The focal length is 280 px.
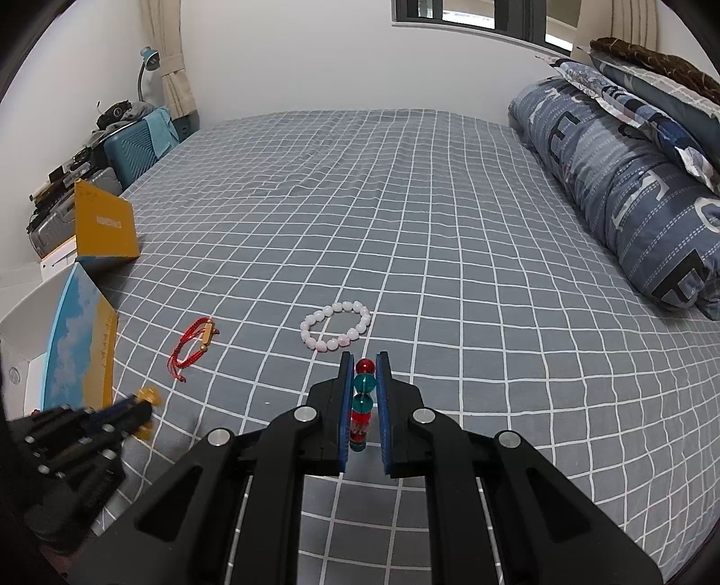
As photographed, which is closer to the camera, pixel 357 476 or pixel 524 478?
pixel 524 478

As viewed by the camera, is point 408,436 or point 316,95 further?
point 316,95

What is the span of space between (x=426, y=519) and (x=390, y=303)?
236 millimetres

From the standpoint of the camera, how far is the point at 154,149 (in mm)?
826

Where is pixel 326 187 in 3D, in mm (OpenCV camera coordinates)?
(-87, -229, 566)

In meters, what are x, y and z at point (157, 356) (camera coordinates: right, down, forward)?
(-0.256, 0.078, 0.261)

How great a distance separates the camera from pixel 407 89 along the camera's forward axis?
83.0 centimetres

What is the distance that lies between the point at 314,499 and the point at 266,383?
0.121 m

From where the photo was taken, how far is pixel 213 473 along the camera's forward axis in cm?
4.9

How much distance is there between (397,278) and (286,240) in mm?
194

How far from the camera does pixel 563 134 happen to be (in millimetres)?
476

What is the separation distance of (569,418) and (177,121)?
5.292 ft

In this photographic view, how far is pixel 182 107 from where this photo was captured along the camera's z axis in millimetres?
840

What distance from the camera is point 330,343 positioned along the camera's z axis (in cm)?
27.5

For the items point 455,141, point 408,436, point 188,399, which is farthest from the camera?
point 455,141

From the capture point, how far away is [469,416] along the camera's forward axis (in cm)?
22.5

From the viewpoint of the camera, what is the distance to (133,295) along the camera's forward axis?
0.333 metres
